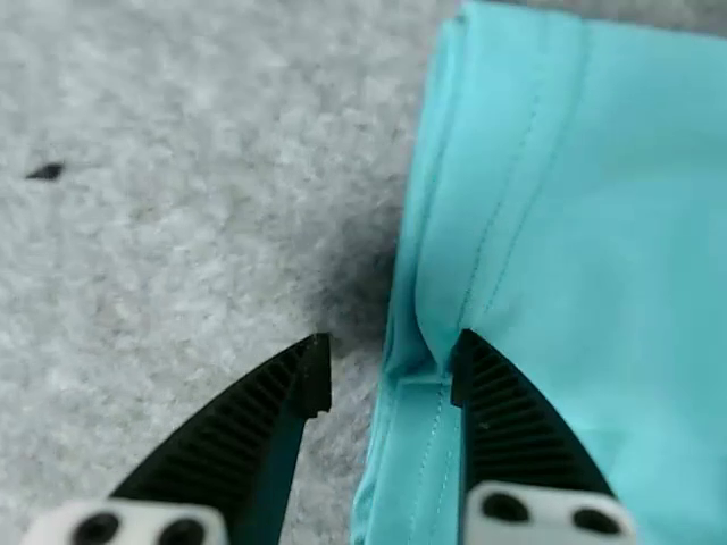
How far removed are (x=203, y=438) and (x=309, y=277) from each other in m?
0.04

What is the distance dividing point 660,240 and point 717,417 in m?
0.05

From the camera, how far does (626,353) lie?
0.402 ft

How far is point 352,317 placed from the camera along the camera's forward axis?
0.395 feet

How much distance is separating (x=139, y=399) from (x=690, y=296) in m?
0.13

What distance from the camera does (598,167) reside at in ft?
0.33

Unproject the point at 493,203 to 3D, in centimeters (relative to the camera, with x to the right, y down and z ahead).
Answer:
(2.8, -1.2, 10.1)

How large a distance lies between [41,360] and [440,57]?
112 millimetres

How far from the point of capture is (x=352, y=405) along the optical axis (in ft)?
0.44

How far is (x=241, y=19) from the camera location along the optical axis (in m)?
0.09

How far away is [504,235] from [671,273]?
40 millimetres

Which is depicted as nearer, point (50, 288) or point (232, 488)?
point (232, 488)

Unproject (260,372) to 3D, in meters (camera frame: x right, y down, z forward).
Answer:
(-0.018, 0.022, 0.108)

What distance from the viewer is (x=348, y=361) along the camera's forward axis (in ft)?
0.42

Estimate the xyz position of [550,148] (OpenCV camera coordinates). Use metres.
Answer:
(0.037, -0.022, 0.096)

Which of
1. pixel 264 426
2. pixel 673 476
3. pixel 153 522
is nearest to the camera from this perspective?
pixel 153 522

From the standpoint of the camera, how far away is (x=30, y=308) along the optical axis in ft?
0.38

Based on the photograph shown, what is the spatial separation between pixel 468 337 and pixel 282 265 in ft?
0.14

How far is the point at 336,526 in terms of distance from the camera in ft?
0.53

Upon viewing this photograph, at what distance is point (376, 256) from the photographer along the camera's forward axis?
112 millimetres

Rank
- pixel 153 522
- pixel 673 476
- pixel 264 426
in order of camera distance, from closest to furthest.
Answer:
pixel 153 522
pixel 264 426
pixel 673 476

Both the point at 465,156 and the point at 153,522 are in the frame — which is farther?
the point at 465,156

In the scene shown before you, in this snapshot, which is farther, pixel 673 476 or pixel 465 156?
pixel 673 476
